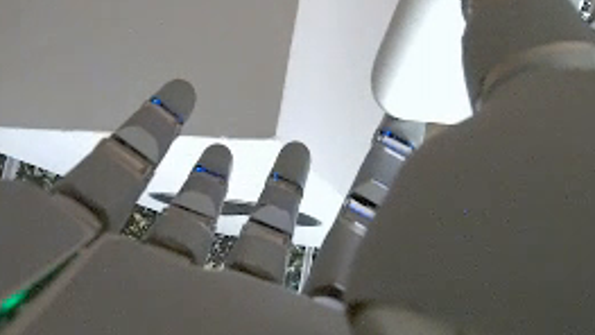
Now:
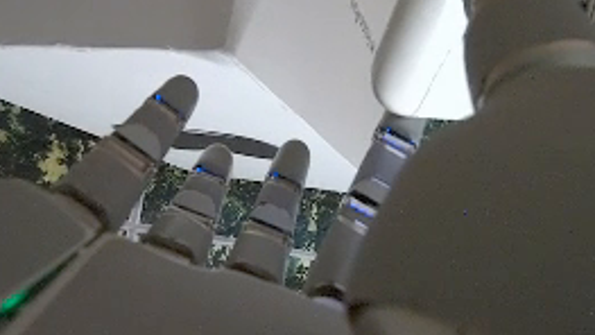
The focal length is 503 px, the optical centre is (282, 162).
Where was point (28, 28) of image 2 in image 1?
[88, 114]
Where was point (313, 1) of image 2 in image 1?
[349, 84]
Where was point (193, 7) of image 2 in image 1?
[246, 99]
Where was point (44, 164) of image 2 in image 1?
hidden
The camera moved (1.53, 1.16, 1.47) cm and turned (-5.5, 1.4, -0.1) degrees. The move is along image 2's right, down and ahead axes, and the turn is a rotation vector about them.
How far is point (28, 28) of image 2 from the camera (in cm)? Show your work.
Match in image 1: (88, 114)
Lens distortion: small, but non-square pixels can throw off triangulation
Estimated depth ≈ 25.0 cm
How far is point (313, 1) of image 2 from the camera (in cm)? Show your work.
Match in image 1: (349, 84)
Lens distortion: small, but non-square pixels can throw off triangulation
Estimated depth ≈ 27.9 cm
